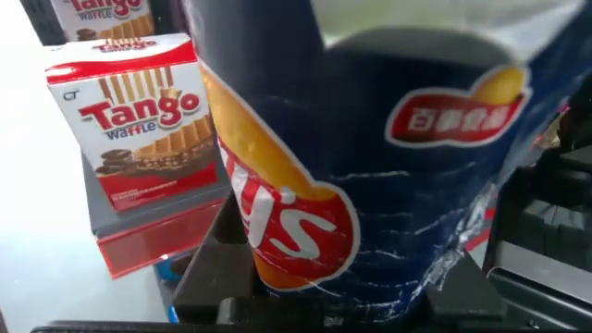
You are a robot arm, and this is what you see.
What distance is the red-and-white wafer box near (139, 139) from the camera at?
It's 22.6 cm away.
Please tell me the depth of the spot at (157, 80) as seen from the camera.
About 20.5 cm from the camera.
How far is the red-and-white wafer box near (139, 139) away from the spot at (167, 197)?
About 7.2 cm.
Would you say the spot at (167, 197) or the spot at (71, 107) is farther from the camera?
It's the spot at (167, 197).
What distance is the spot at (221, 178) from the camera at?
30.1 cm from the camera.
